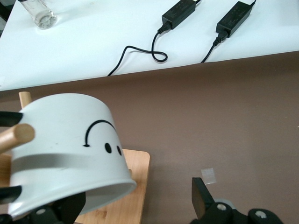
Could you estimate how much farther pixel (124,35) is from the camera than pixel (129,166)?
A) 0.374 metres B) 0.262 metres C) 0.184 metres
C) 0.184 metres
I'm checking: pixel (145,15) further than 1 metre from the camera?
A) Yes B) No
B) No
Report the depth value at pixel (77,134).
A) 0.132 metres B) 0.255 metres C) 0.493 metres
A) 0.132 metres
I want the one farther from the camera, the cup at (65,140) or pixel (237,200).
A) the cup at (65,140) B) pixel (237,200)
B) pixel (237,200)
